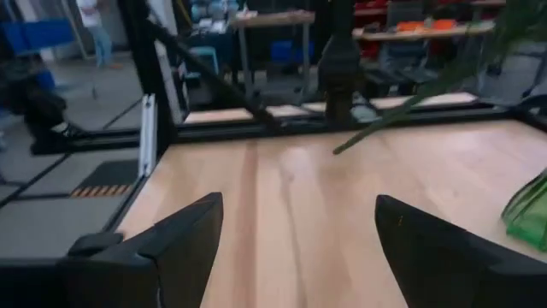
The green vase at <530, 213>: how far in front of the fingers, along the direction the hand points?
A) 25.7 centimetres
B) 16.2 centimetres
B)
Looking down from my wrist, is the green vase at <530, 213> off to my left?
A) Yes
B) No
B)
